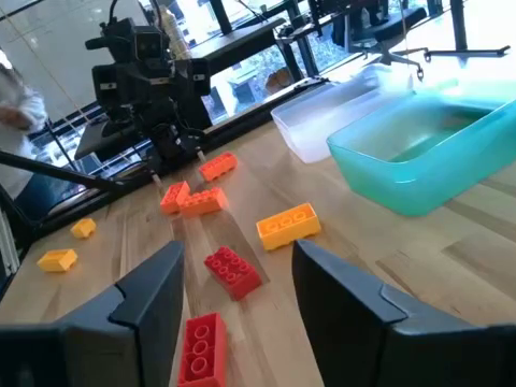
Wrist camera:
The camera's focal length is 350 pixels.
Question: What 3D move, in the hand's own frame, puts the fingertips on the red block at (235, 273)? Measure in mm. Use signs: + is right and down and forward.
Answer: +15, +140, +202

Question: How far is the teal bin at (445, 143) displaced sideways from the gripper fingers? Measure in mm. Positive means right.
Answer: +191

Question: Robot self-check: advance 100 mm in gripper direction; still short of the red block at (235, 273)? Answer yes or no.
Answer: Yes

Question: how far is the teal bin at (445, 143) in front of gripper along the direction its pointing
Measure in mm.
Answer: 198

